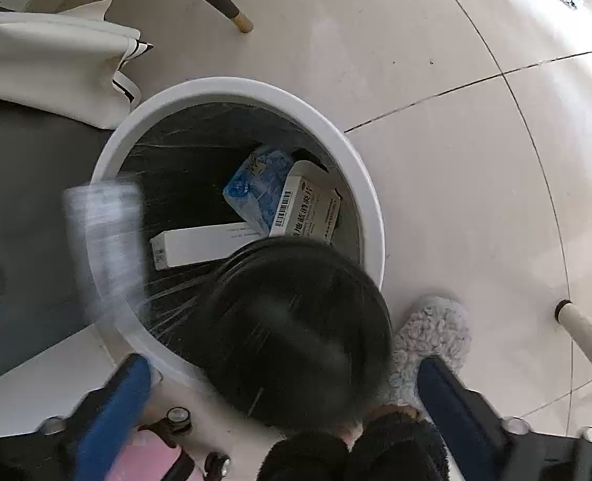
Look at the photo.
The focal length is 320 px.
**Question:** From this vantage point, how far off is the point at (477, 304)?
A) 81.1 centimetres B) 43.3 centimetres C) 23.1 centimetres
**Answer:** B

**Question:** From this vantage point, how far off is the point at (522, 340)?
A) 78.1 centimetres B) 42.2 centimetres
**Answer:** B

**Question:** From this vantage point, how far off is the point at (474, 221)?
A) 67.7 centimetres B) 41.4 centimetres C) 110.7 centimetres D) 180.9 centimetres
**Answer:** B

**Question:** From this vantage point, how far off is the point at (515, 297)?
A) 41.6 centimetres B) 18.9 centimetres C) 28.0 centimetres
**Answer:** A

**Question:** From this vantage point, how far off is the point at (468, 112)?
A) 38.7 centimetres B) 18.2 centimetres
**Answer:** A

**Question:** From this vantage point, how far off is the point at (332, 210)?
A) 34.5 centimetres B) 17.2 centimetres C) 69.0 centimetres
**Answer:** A

